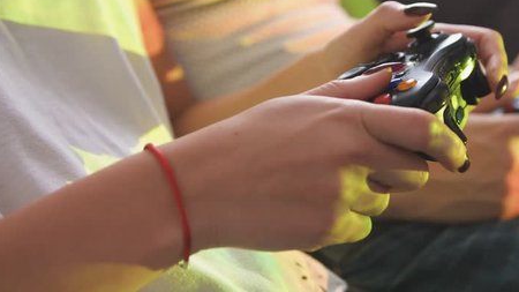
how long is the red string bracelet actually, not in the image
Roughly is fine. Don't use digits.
six centimetres

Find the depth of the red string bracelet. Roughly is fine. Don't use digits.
fifty-seven centimetres

